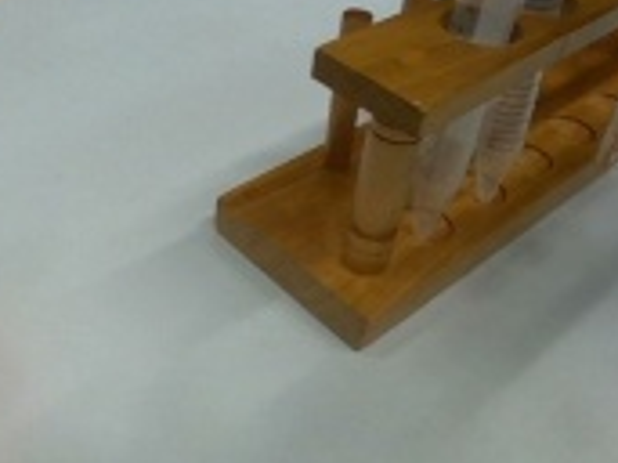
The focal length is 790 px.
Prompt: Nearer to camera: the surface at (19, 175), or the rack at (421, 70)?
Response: rack at (421, 70)

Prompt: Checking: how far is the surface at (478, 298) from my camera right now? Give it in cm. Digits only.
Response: 25.9

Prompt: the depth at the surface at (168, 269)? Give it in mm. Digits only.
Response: 251

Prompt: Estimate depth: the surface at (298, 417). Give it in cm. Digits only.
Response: 21.7

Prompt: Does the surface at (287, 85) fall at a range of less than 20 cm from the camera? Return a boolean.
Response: False

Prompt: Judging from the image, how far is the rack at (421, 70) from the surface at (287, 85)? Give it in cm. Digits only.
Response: 15.4

